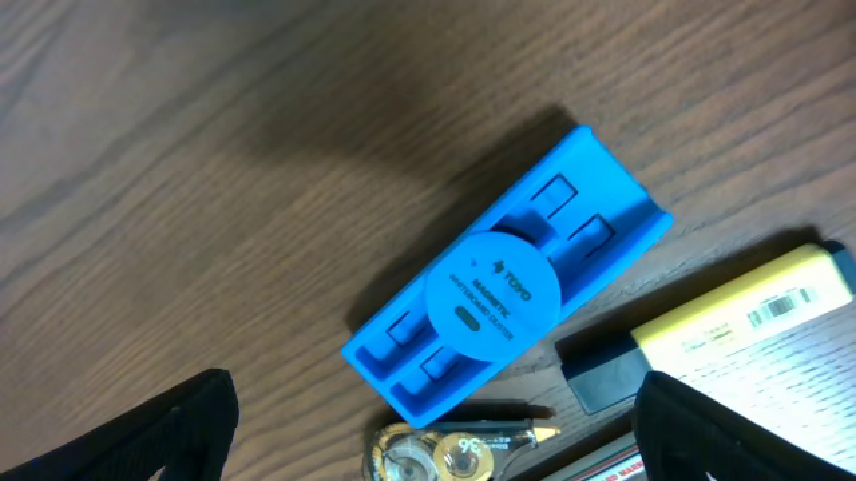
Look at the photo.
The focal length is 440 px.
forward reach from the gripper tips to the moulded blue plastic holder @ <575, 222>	0.09m
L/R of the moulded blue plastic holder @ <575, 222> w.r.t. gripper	right
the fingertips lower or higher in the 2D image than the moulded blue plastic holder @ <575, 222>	lower
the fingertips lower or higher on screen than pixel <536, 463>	higher
